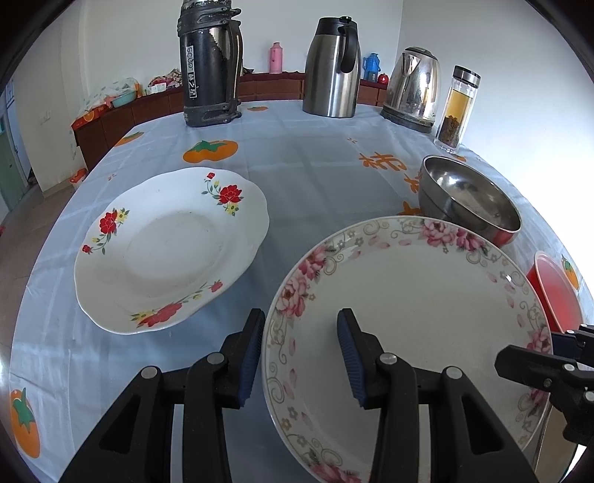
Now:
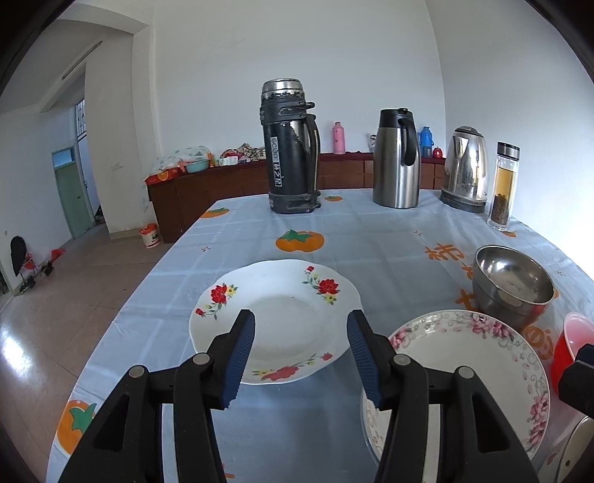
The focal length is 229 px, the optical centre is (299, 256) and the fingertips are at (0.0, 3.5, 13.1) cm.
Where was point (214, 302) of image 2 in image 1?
[103, 233]
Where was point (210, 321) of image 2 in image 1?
[98, 257]
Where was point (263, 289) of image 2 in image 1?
[157, 207]
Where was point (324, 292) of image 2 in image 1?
[225, 202]
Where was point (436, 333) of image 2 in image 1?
[374, 249]
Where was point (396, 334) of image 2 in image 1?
[311, 254]
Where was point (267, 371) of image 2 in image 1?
[147, 313]
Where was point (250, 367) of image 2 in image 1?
[133, 308]
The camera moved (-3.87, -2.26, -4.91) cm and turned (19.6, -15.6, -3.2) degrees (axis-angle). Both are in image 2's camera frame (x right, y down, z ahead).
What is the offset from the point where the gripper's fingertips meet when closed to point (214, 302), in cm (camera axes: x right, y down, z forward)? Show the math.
Same point in image 1: (103, 233)
Lens distortion: too large to triangulate
Estimated depth ≈ 24.6 cm
Right of the camera ≈ -9.7 cm
Down from the camera ≈ 5.3 cm
From the fingertips = (right, down, depth) - fingertips = (-9.7, 5.3, 24.6) - (0.0, 3.5, 13.1) = (-9.7, 1.8, 11.5) cm
Between the fingers? no
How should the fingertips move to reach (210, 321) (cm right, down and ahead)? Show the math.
Same point in image 1: (98, 257)
Lens distortion: too large to triangulate
Estimated depth ≈ 22.5 cm
Right of the camera ≈ -9.5 cm
Down from the camera ≈ 7.0 cm
From the fingertips = (right, down, depth) - fingertips = (-9.5, 7.0, 22.5) - (0.0, 3.5, 13.1) = (-9.5, 3.5, 9.4) cm
Between the fingers? no
